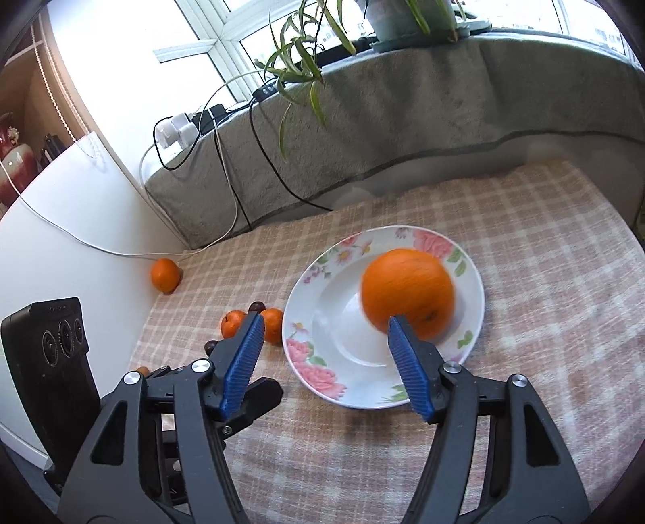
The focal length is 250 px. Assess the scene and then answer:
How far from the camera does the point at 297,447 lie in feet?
0.536

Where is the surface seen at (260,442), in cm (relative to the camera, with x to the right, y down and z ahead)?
(-5.9, 17.4, 17.6)

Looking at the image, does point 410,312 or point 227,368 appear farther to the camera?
point 410,312

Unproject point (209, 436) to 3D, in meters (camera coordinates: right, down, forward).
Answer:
(-0.029, 0.046, 0.046)

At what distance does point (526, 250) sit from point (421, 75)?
0.235 metres

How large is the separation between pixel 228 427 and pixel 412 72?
1.195 ft

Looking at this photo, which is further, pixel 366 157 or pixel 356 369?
pixel 366 157

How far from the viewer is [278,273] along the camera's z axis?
33.5 centimetres

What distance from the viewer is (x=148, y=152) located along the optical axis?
1.453 ft

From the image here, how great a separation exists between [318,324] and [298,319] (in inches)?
0.78

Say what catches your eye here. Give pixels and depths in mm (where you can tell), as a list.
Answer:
- checked beige cloth (544,242)
- big round orange (408,298): 162 mm

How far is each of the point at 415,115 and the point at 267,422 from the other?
0.386 metres

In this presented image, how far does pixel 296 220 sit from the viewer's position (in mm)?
420

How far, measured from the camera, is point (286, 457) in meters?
0.157

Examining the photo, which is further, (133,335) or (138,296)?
(138,296)

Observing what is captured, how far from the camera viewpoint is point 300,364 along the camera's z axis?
0.192 meters

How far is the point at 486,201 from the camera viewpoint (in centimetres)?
25.8

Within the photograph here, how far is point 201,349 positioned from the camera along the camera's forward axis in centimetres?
29.5
